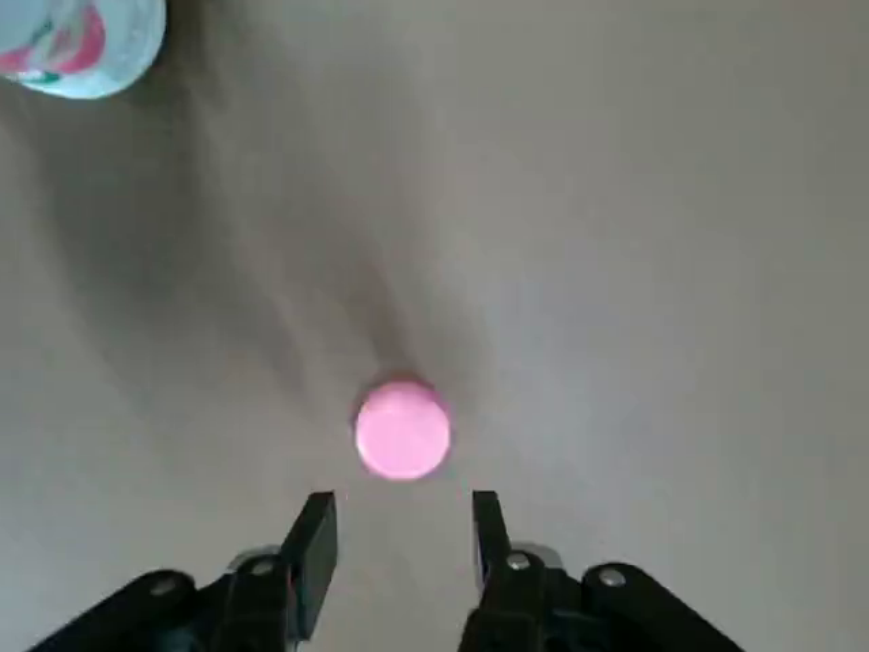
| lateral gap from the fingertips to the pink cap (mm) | 5 left |
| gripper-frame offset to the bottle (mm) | 104 left, then 139 up, then 20 forward |
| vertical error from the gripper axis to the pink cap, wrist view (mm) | 13 up |
